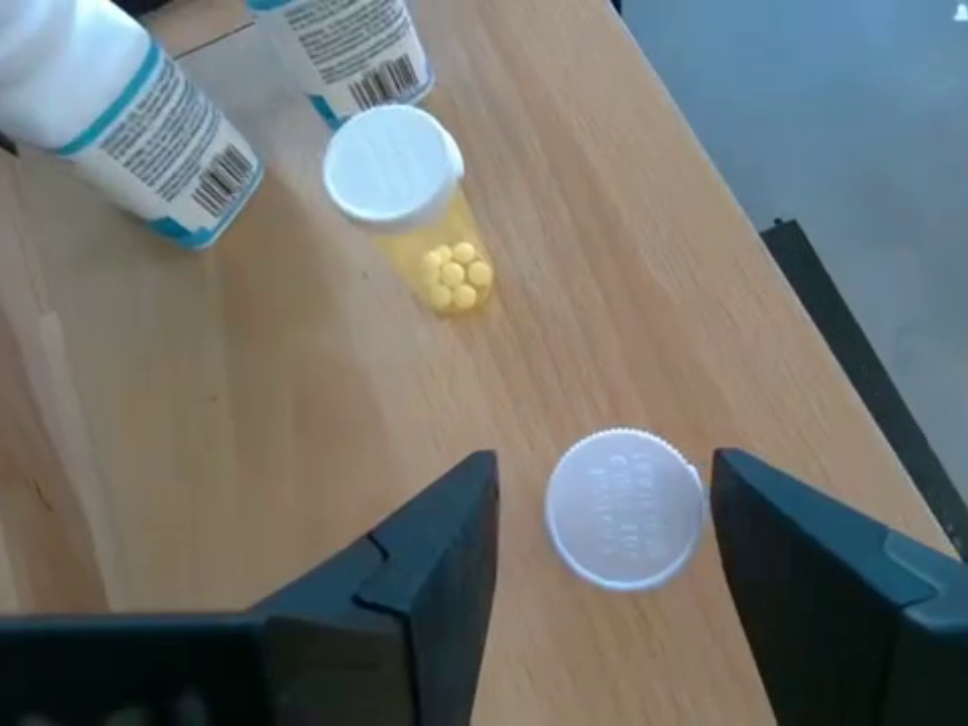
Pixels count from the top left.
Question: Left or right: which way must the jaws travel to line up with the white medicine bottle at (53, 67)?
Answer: left

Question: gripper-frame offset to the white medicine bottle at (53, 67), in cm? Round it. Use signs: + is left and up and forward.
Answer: +12, +7, +5

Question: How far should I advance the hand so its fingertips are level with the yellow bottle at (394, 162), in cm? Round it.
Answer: 4

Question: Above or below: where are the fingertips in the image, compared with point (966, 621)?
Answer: Above.

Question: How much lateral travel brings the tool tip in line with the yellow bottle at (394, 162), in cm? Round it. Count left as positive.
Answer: +4

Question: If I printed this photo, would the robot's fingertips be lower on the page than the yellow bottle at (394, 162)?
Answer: Yes.

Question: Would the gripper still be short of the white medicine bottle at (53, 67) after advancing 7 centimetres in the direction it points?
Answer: No.

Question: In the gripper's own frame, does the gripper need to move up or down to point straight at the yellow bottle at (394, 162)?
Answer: up

